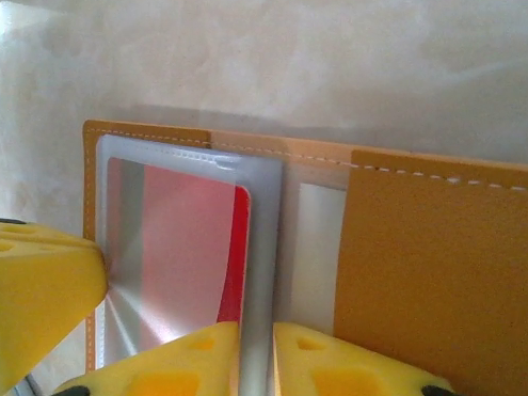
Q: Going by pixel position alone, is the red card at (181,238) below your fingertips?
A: no
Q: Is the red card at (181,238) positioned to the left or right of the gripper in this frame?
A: left
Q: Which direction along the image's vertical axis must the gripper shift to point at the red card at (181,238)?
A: up
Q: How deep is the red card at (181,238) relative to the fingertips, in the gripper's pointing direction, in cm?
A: 2.4 centimetres
